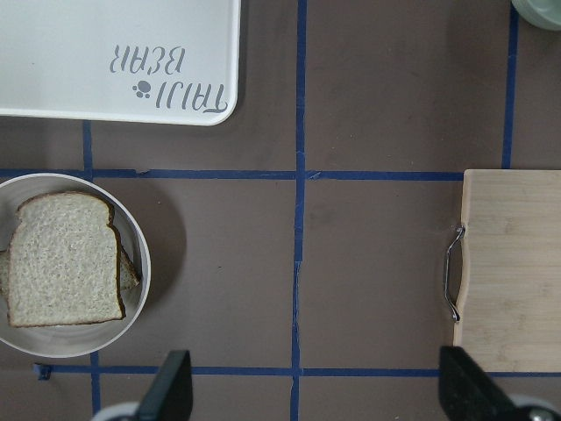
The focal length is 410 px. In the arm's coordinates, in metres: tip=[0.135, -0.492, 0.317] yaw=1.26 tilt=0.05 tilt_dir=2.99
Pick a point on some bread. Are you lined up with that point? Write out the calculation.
Bread: pixel (63, 272)
Spot straight below the gripper: (295, 247)
Gap right in the picture ~ -0.248 m
Gap up in the picture ~ -0.016 m
Picture right, in the arm's axes = (cos(yaw), sin(yaw)) = (cos(1.26), sin(1.26)) = (0.306, 0.952)
Picture up, in the arm's axes = (-sin(yaw), cos(yaw)) = (-0.952, 0.306)
Move = gap right * picture right + gap up * picture up = -0.248 * (0.306, 0.952) + (-0.016) * (-0.952, 0.306) = (-0.061, -0.241) m
Goal = tip + move = (0.135, -0.492) + (-0.061, -0.241) = (0.074, -0.733) m
Distance to move = sqrt((-0.061)**2 + (-0.241)**2) = 0.249 m
Lined up (within 0.02 m)? 0.249 >= 0.02, so no
